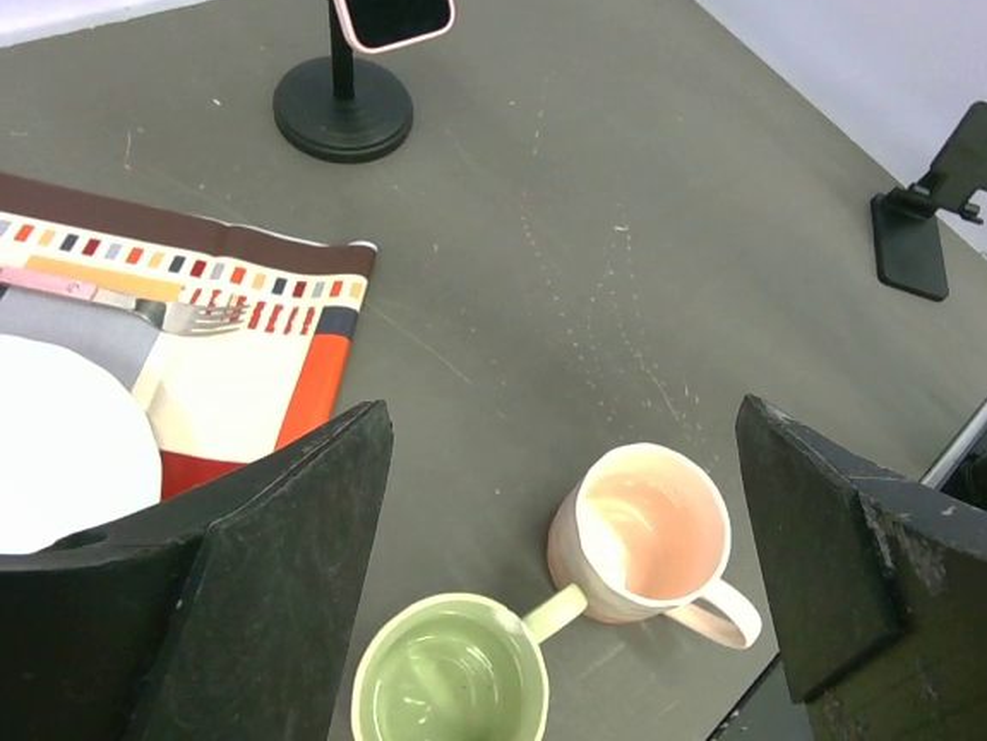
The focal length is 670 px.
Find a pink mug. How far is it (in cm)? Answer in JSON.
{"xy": [641, 534], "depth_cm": 43.7}
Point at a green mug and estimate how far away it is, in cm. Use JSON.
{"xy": [454, 671], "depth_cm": 36.7}
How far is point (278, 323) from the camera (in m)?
0.455
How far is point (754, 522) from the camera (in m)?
0.135
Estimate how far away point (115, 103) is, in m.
0.516
